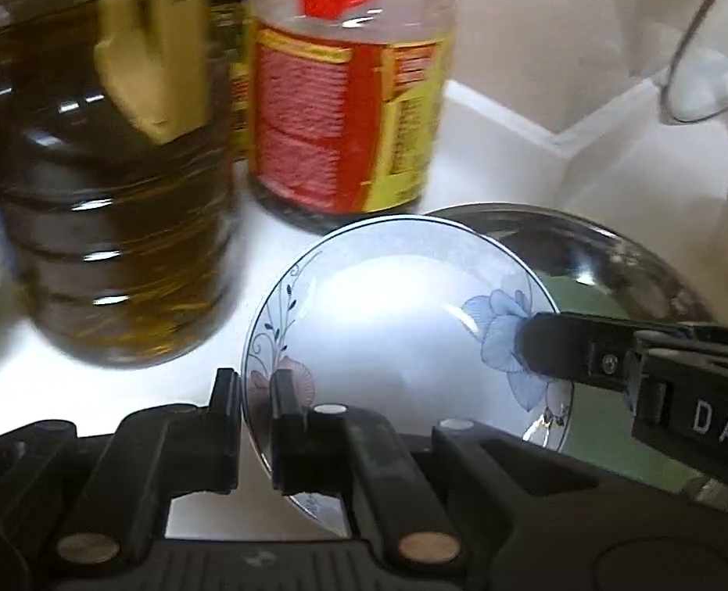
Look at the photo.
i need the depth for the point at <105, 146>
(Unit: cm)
17.7cm, roughly.
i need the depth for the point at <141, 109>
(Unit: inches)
About 6.9in.
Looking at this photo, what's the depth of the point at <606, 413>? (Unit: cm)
Its depth is about 25.1cm.
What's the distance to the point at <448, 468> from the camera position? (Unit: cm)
Approximately 9.0cm.
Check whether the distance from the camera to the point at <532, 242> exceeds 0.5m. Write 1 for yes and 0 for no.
0
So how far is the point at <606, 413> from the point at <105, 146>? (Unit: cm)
About 23.8cm apart.
